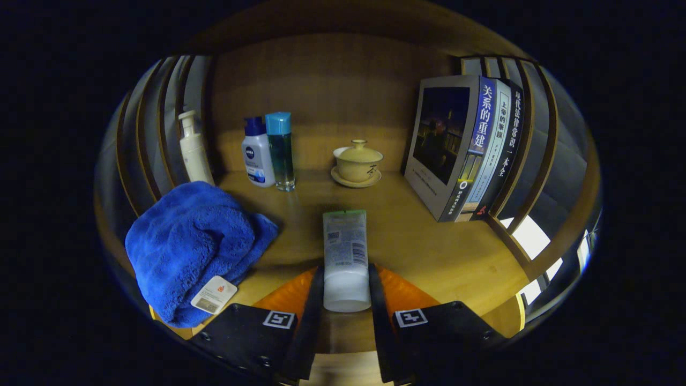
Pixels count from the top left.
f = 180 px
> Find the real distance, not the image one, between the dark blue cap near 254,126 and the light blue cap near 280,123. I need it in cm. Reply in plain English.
~5.5 centimeters
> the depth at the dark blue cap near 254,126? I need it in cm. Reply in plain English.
Roughly 23.4 centimeters from the viewpoint.
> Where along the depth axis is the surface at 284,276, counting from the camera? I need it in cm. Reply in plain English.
15.9 centimeters, roughly.
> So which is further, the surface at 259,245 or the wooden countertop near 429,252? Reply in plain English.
The more distant is the wooden countertop near 429,252.
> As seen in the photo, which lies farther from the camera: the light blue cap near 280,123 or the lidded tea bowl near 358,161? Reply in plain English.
The farther one is the lidded tea bowl.
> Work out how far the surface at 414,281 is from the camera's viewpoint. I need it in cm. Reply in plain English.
Around 16.0 centimeters.
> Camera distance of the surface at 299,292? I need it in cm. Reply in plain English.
Roughly 9.5 centimeters.
